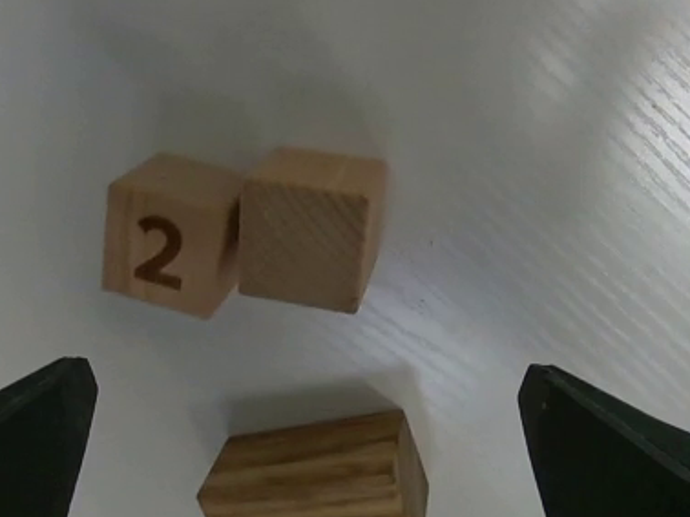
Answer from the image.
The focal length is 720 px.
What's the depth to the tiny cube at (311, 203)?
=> 16.4 cm
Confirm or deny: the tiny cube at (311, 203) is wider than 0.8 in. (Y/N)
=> Y
